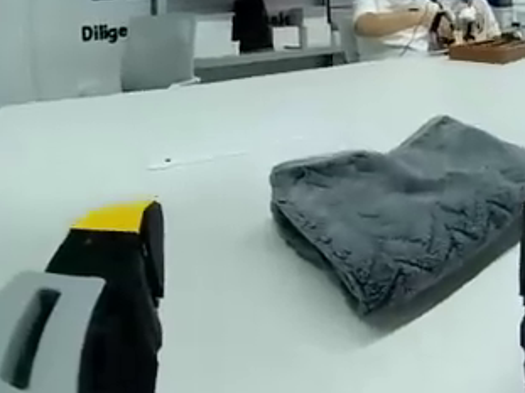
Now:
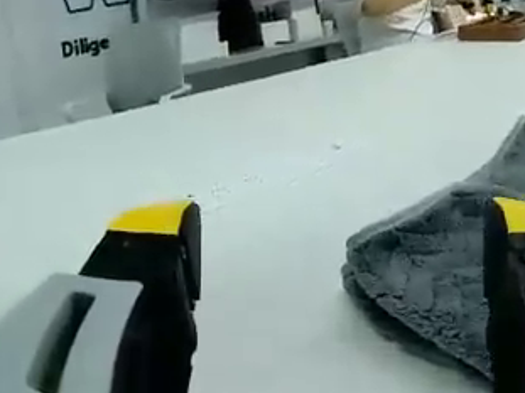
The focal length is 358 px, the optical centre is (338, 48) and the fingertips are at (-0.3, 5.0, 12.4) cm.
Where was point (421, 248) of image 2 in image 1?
[318, 182]
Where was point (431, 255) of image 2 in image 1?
[324, 187]
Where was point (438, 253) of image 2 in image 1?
[329, 188]
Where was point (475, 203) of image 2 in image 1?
[367, 162]
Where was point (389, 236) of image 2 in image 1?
[298, 170]
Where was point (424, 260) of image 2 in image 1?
[319, 191]
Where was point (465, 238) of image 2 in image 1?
[351, 182]
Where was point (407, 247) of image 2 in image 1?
[309, 179]
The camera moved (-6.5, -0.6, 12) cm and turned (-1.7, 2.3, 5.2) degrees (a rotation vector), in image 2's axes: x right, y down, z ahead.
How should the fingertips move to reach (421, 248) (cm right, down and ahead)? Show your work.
Match in image 1: (318, 182)
Lens distortion: too large to triangulate
Estimated depth ≈ 17.7 cm
Right of the camera ≈ 4.7 cm
Down from the camera ≈ 11.4 cm
From the fingertips = (right, down, depth) - fingertips = (4.7, 11.4, 17.7) - (-0.3, 5.0, 12.4) = (5.0, 6.4, 5.3) cm
Is that point where the fingertips would close? no
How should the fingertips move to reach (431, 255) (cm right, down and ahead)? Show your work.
Match in image 1: (324, 187)
Lens distortion: too large to triangulate
Estimated depth ≈ 17.2 cm
Right of the camera ≈ 5.2 cm
Down from the camera ≈ 11.6 cm
From the fingertips = (right, down, depth) - fingertips = (5.2, 11.6, 17.2) - (-0.3, 5.0, 12.4) = (5.5, 6.6, 4.8) cm
Is that point where the fingertips would close? no
